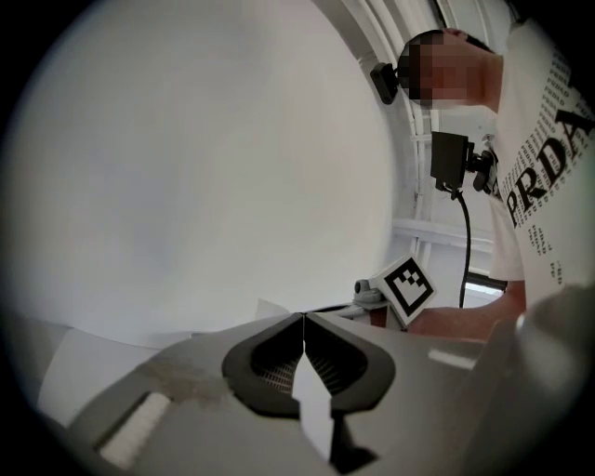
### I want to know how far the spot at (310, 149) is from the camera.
18.9 in

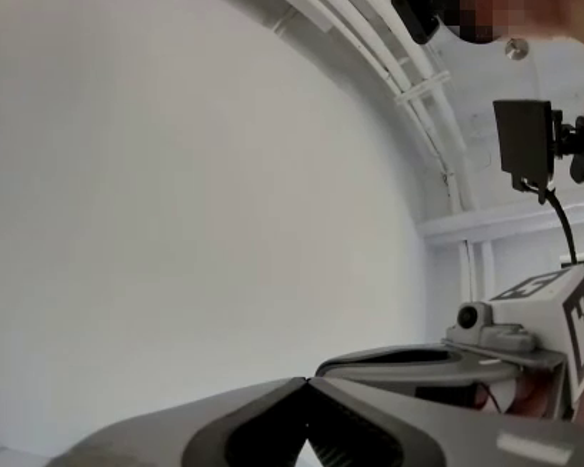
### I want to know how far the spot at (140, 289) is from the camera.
19.2 in

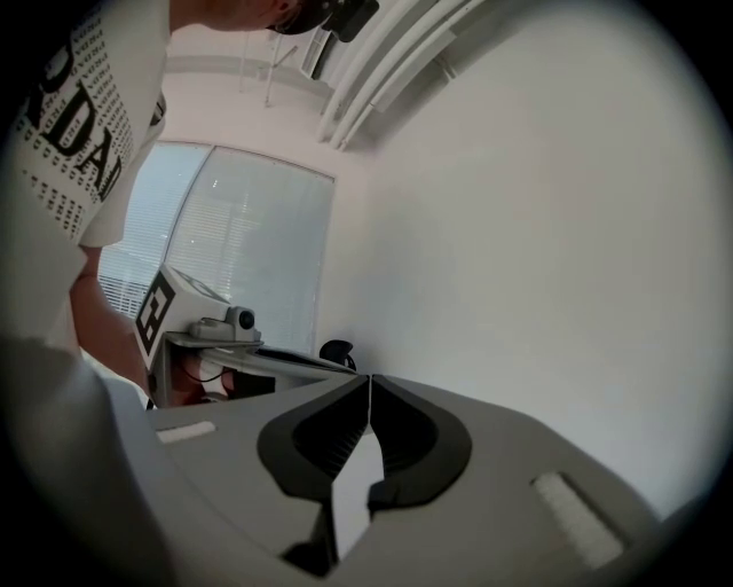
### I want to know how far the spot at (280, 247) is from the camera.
47.0 in

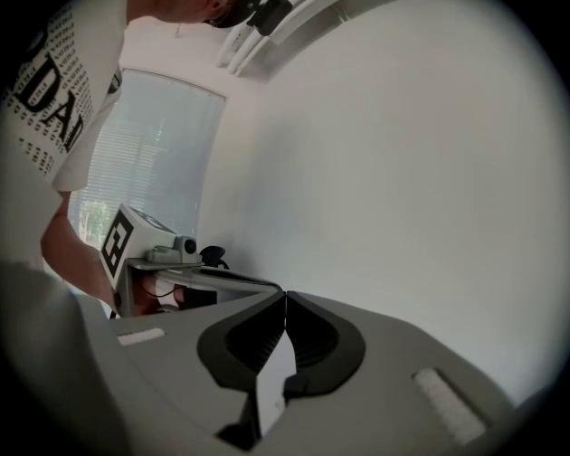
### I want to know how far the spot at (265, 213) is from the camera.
31.0 in

